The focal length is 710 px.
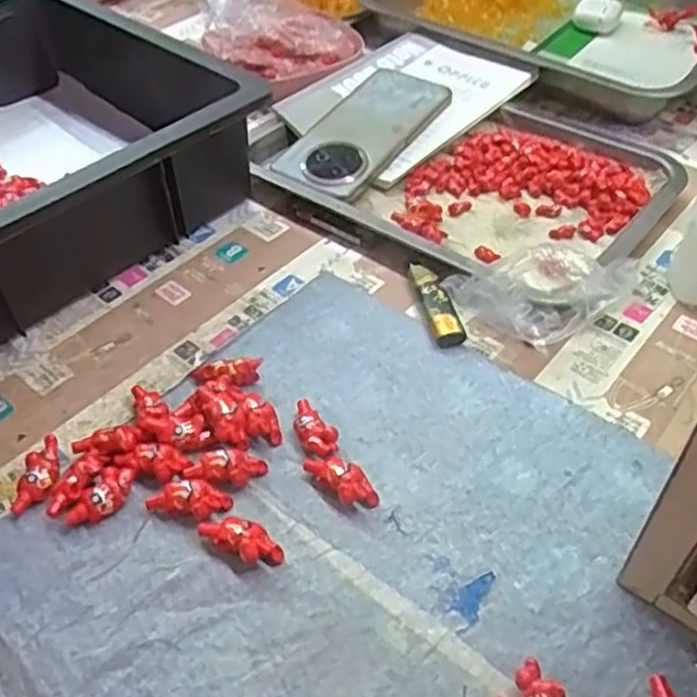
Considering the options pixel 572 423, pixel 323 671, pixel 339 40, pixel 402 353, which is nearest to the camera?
pixel 323 671

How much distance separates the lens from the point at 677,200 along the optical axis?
515mm

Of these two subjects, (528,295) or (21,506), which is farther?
(528,295)

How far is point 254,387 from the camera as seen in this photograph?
0.426 m

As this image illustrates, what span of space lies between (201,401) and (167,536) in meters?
0.076

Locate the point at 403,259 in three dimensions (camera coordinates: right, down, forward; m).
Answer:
(0.039, -0.062, 0.495)

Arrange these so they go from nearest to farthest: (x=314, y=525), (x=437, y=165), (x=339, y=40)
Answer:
1. (x=314, y=525)
2. (x=437, y=165)
3. (x=339, y=40)

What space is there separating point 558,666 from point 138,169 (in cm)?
35.8

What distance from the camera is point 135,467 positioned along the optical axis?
37.8cm

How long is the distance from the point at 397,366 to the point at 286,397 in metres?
0.071

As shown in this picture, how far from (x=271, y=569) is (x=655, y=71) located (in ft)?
1.943

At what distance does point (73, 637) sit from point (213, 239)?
0.979 feet

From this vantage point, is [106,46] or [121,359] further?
[106,46]

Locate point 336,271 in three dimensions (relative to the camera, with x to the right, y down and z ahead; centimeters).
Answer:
(-0.9, -5.4, 50.0)

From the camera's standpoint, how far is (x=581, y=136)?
0.621 m

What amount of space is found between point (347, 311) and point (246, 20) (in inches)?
11.67

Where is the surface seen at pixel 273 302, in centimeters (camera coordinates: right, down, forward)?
(-5.0, -3.1, 48.2)

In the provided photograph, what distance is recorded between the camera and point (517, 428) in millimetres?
400

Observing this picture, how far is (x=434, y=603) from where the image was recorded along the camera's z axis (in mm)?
334

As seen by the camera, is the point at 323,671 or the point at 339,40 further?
the point at 339,40

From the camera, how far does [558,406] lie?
412 mm

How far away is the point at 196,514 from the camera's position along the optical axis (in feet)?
1.183

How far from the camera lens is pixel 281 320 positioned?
46.8cm
